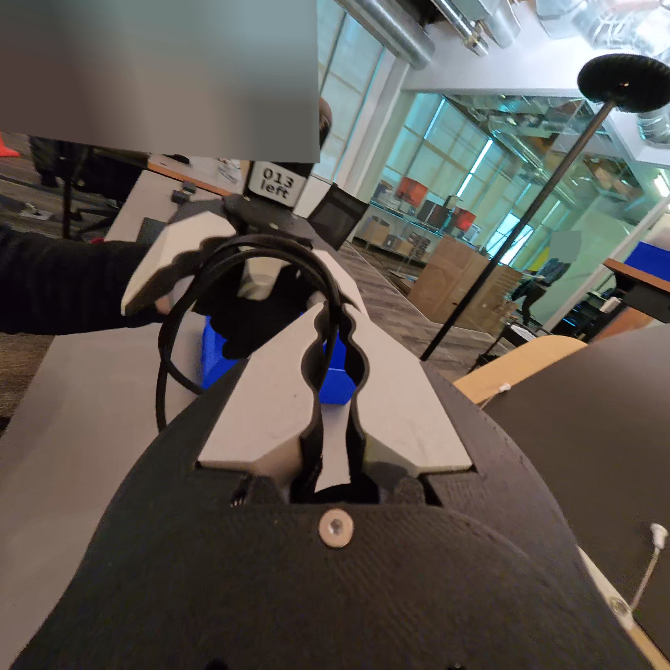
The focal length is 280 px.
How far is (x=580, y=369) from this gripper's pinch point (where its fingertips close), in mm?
436

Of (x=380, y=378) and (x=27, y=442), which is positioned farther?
(x=27, y=442)

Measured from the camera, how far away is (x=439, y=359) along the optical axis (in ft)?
8.999

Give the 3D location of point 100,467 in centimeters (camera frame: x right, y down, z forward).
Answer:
(-27.1, 15.3, 32.4)

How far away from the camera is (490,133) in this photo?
4946 mm

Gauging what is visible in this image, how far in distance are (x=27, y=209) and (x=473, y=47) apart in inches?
177.06

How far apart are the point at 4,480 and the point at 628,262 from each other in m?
2.006

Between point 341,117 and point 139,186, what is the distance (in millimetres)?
4531

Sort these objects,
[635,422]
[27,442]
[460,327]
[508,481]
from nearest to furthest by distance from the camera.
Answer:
1. [508,481]
2. [27,442]
3. [635,422]
4. [460,327]

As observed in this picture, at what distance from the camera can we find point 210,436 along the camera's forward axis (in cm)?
6.9

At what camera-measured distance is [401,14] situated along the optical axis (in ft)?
11.395

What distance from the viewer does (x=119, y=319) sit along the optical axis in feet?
0.981

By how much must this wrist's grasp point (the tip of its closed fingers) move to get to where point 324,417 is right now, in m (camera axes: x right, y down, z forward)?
(-0.022, 0.171, 0.381)

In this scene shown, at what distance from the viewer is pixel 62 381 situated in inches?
15.20

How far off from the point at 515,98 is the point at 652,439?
497.8cm

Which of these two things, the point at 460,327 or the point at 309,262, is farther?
the point at 460,327

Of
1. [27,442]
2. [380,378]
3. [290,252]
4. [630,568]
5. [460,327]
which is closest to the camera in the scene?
[380,378]

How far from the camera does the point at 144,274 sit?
0.415 ft

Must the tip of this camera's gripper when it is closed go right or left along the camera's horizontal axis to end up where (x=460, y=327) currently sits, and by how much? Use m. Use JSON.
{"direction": "right", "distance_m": 1.731}

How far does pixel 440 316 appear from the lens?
3.550 meters

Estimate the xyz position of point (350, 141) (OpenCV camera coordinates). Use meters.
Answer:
(0.256, -3.255, 4.737)

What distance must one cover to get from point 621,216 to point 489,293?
193.8 centimetres

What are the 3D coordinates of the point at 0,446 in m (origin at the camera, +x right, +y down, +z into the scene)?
(-0.360, 0.120, 0.303)

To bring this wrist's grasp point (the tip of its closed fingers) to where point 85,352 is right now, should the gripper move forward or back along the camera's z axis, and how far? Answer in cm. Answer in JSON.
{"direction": "forward", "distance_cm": 28.4}

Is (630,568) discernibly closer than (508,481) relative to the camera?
No

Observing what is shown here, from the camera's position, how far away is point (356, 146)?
15.795 ft

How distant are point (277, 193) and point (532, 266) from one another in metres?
5.598
